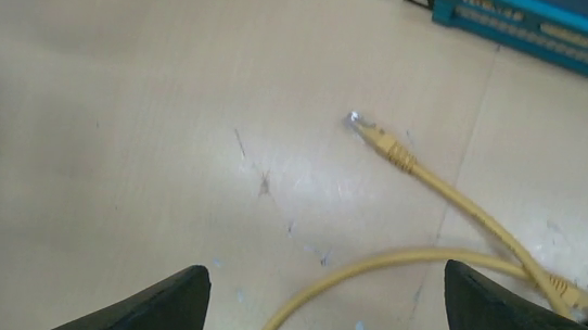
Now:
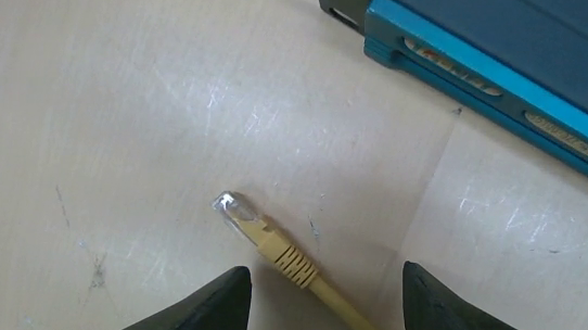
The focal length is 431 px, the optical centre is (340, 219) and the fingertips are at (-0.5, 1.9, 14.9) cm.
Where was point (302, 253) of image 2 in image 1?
[403, 150]
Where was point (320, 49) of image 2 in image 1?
[403, 22]
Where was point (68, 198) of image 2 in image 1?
[244, 135]
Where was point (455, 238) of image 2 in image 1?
[505, 134]
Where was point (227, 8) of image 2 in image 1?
[340, 7]
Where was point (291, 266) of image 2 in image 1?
[397, 156]
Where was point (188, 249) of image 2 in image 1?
[325, 159]
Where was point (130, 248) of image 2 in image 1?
[286, 163]
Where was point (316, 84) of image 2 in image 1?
[402, 44]
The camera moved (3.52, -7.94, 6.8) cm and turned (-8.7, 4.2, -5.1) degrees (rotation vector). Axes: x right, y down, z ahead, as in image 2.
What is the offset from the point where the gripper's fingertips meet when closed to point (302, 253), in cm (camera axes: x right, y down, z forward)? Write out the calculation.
In image 1: (403, 150)
Lens distortion: small
Corrected for the turn = (403, 150) rotated by (8.7, -4.2, 5.1) degrees = (382, 86)
Parallax in y = 86 − 253 = -167 px
Pixels from centre = 86 − 219 = -133 px
Depth = (focal length × move down − pixels from centre × move ahead) ÷ parallax = (431 × (-7.94) − (-133) × 6.8) ÷ (-167) = (-3422.14 − (-904.4)) ÷ (-167) = -2517.74 ÷ (-167) = 15.1 cm
Right of the camera = (x − centre x) × depth ÷ focal length = (302 − 340) × 15.1 ÷ 431 = -1.3 cm
Down from the camera = (y − centre y) × depth ÷ focal length = (253 − 219) × 15.1 ÷ 431 = 1.2 cm
Offset = (right, down, depth) − fingertips = (-1.3, 1.2, 15.1) − (-0.5, 1.9, 14.9) = (-0.8, -0.7, 0.2) cm
If I closed now, would that point be between the fingertips? maybe
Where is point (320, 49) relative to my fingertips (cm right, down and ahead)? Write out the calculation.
In image 1: (403, 22)
Lens distortion: small
Corrected for the turn = (403, 22) rotated by (8.7, -4.2, 5.1) degrees = (397, -55)
Parallax in y = -55 − 49 = -104 px
Pixels from centre = -55 − 219 = -274 px
Depth = (focal length × move down − pixels from centre × move ahead) ÷ parallax = (431 × (-7.94) − (-274) × 6.8) ÷ (-104) = (-3422.14 − (-1863.2)) ÷ (-104) = -1558.94 ÷ (-104) = 15.0 cm
Right of the camera = (x − centre x) × depth ÷ focal length = (320 − 340) × 15.0 ÷ 431 = -0.7 cm
Down from the camera = (y − centre y) × depth ÷ focal length = (49 − 219) × 15.0 ÷ 431 = -5.9 cm
Offset = (right, down, depth) − fingertips = (-0.7, -5.9, 15.0) − (-0.5, 1.9, 14.9) = (-0.2, -7.8, 0.1) cm
If I closed now, would that point be between the fingertips? no
